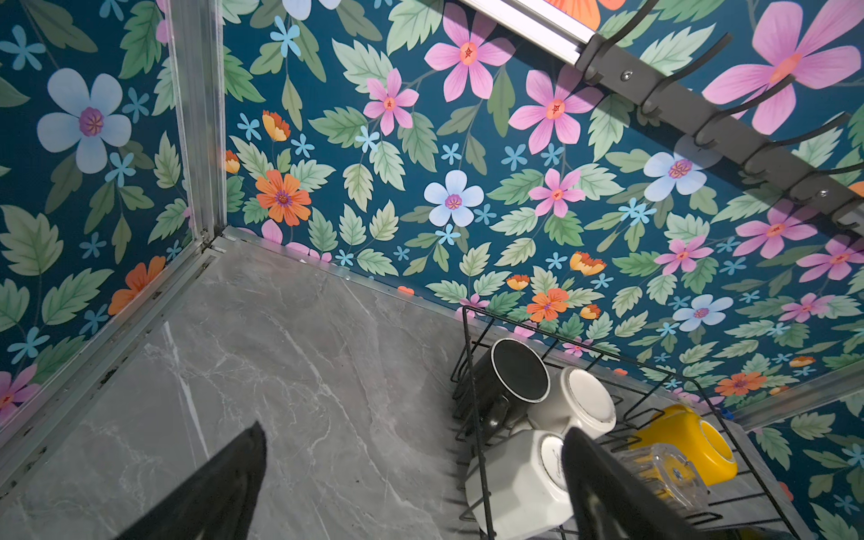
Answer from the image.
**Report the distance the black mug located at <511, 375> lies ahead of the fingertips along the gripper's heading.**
0.200 m along the approach axis.

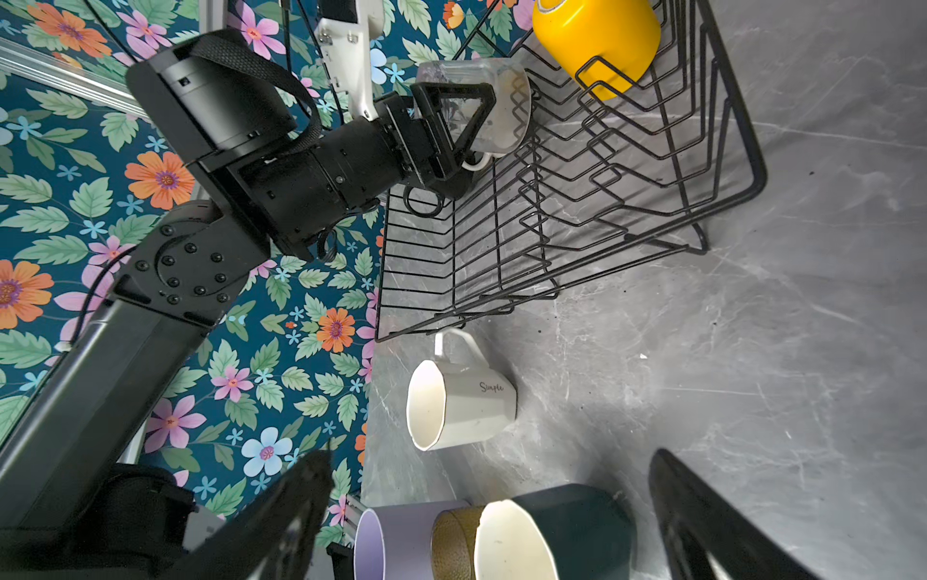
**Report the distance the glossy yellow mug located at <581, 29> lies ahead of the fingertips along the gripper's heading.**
0.257 m along the approach axis.

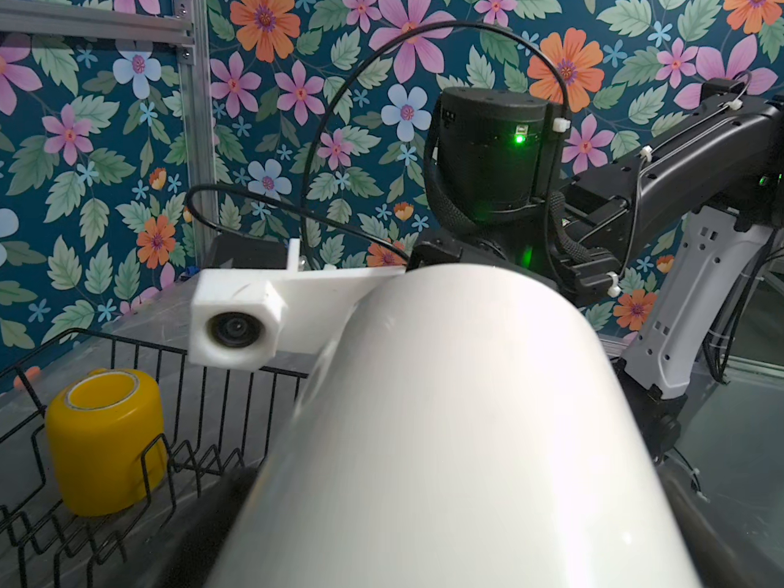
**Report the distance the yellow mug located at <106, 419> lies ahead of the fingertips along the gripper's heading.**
0.197 m along the approach axis.

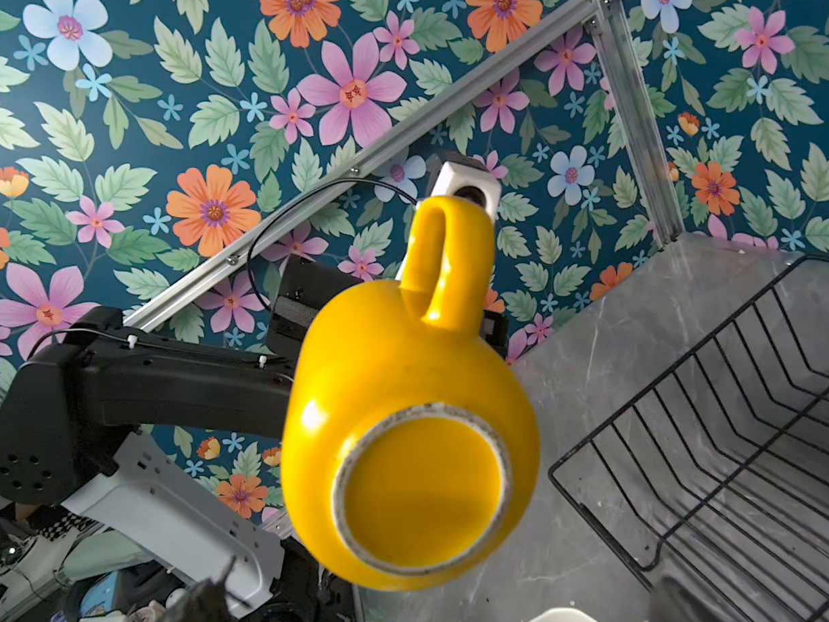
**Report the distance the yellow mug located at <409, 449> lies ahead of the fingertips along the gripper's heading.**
0.039 m along the approach axis.

